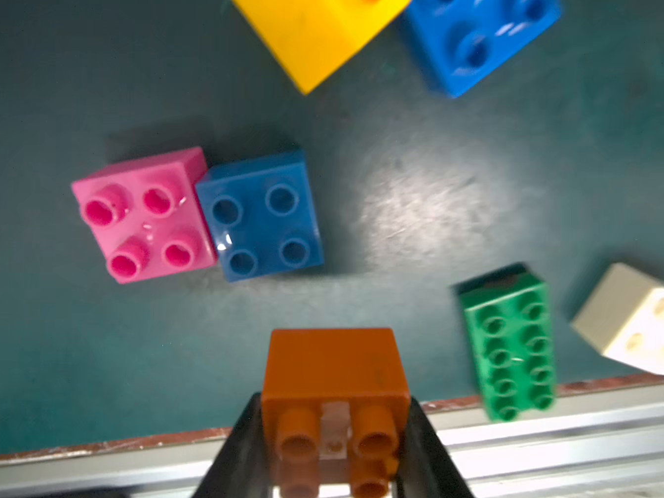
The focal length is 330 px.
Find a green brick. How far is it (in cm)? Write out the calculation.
Pixel: (506, 309)
Endpoints: (473, 355), (551, 338)
Size in pixels = √((551 − 473)² + (355 − 338)²) = 80 px
True size ≈ 3.2 cm
Distance = focal length × true size ÷ size in pixels = 330 × 3.2 ÷ 80 = 13.2 cm
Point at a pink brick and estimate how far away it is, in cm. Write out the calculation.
Pixel: (140, 210)
Endpoints: (91, 229), (200, 207)
Size in pixels = √((200 − 91)² + (229 − 207)²) = 111 px
True size ≈ 3.1 cm
Distance = focal length × true size ÷ size in pixels = 330 × 3.1 ÷ 111 = 9.2 cm
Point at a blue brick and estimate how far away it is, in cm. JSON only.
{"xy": [486, 3], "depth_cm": 8.4}
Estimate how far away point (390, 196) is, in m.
0.119
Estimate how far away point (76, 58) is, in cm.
9.6
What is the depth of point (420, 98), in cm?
10.7
